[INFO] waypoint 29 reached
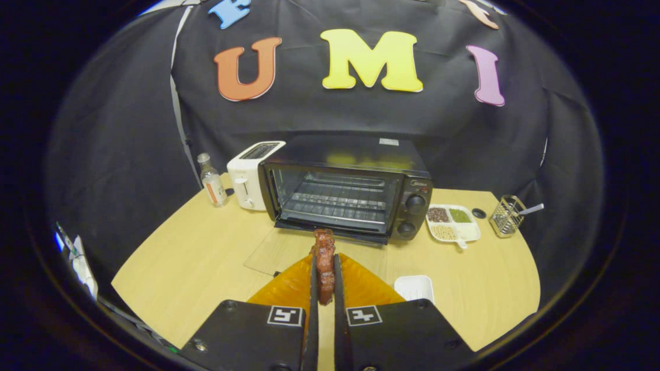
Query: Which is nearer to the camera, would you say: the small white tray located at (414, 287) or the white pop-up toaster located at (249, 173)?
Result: That would be the small white tray.
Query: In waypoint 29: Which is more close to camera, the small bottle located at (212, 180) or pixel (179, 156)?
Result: The small bottle located at (212, 180) is closer to the camera.
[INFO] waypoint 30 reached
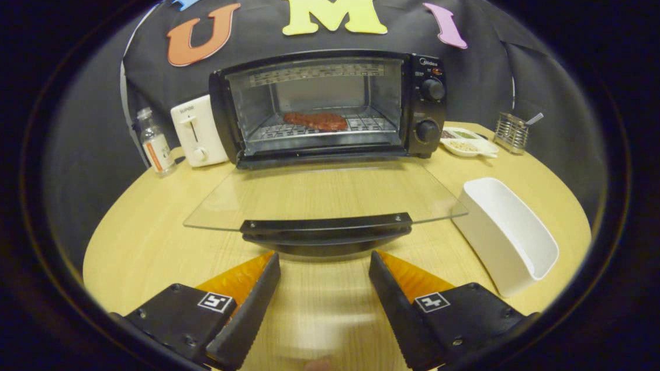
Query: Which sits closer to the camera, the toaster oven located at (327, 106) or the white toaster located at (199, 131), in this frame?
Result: The white toaster is in front.
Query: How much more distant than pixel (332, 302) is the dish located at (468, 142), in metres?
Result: It's 0.204 m deeper.
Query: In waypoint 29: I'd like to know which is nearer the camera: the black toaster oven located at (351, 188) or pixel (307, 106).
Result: The black toaster oven located at (351, 188) sits closer.
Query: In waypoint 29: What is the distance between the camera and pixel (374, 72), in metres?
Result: I'd estimate 0.531 m.
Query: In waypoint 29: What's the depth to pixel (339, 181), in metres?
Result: About 0.578 m from the camera.
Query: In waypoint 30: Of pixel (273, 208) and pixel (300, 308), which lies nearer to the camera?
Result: It's pixel (300, 308).
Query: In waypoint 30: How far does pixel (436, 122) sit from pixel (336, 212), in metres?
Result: It's about 0.216 m.
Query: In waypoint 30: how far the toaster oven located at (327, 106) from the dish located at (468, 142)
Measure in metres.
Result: About 0.358 m.
